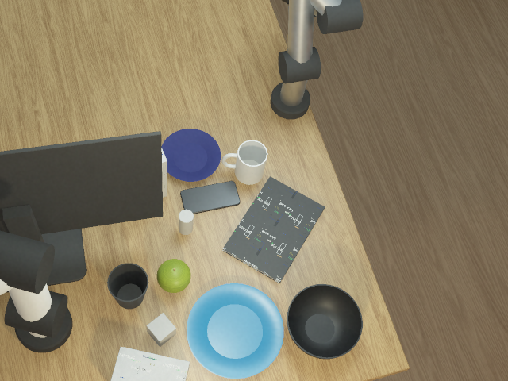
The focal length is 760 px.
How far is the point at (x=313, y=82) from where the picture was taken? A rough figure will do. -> 3.1m.
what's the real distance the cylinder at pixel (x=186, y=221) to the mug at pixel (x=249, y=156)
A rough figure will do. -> 0.3m.
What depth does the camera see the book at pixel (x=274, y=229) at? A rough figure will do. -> 1.9m.
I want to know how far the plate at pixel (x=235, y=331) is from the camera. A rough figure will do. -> 1.8m.
